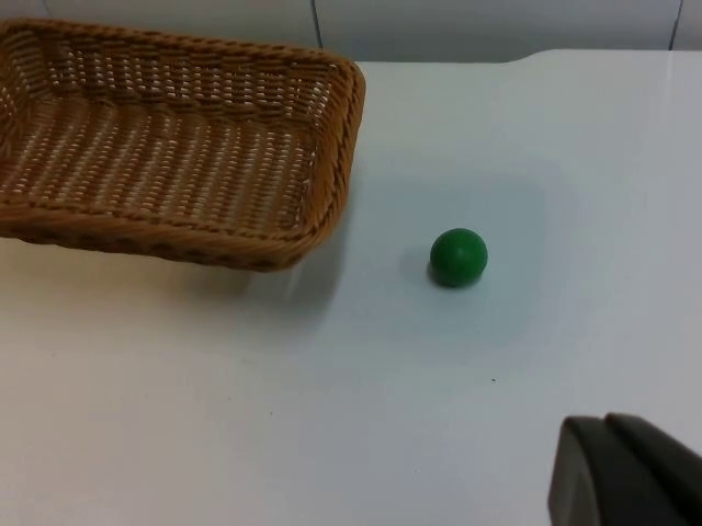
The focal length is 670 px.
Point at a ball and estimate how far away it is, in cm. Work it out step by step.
Location: (459, 256)
Endpoints: (458, 228), (458, 288)
Apparent size = 288 - 228 = 60 px
Real size ≈ 4.6 cm
Depth = focal length × real size / apparent size = 670 × 4.6 / 60 = 51.4 cm
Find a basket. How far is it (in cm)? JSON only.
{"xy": [166, 237], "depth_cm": 43.6}
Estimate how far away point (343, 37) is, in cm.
81.8
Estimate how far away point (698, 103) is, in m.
0.637
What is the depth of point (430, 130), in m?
0.662
